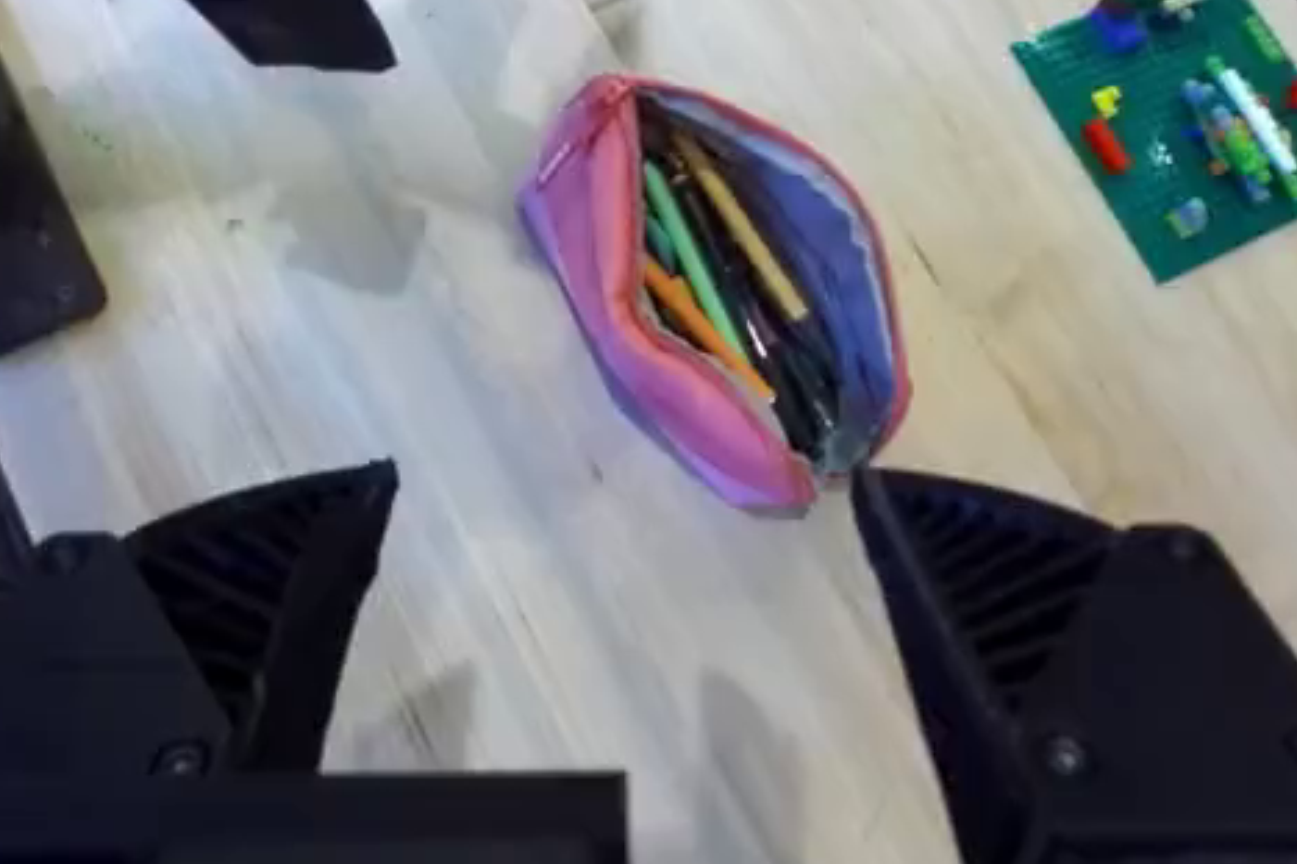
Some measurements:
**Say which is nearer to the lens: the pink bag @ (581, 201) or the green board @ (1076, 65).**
The pink bag.

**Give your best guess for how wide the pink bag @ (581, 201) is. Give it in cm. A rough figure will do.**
13 cm.

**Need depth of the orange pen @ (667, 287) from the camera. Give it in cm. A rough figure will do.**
48 cm.

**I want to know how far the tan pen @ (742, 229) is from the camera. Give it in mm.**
481 mm.

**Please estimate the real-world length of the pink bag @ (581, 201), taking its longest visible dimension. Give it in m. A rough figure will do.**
0.21 m.

